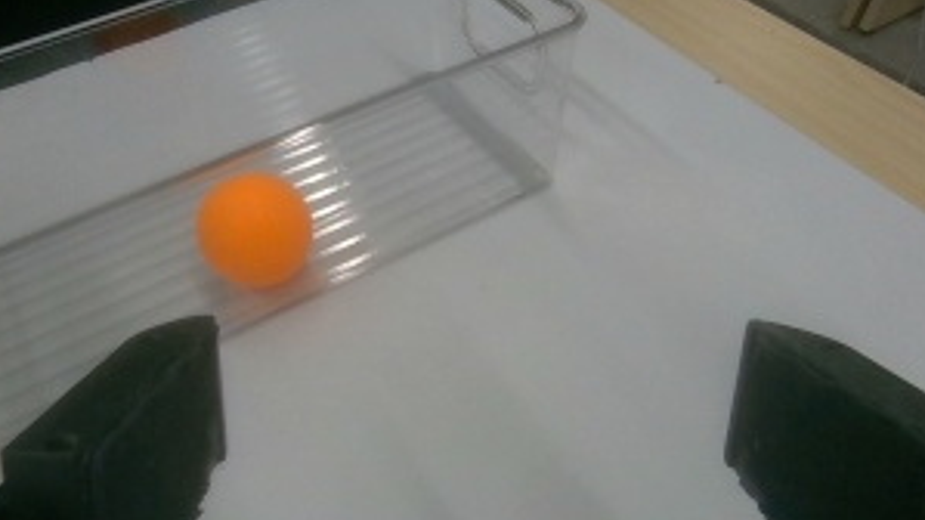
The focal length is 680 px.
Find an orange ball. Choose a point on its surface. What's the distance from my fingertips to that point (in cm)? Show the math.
Where the fingertips would meet: pixel (466, 345), depth ≈ 11.2 cm
Orange ball: pixel (252, 218), depth ≈ 21.5 cm
Ahead = object depth - fingertip depth = 21.5 - 11.2 = 10.3 cm
Right of the fingertips ≈ -6.0 cm
Down from the fingertips ≈ -3.5 cm
Total distance = √(ahead² + right² + down²) = √(10.3² + (-6.0)² + (-3.5)²) = 12.4 cm
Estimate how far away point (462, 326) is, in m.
0.239
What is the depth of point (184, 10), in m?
0.246
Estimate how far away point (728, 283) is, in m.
0.245
